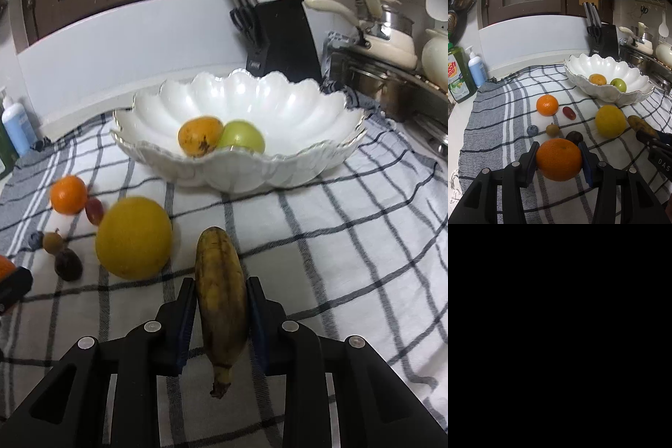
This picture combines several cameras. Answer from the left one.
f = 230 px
<question>Give me the range from the camera to the browned banana at (x=223, y=295).</question>
<answer>~3.8 inches.</answer>
<question>How wide does the hand have to open to take the browned banana at (x=223, y=295)?</question>
<answer>~0.9 inches.</answer>
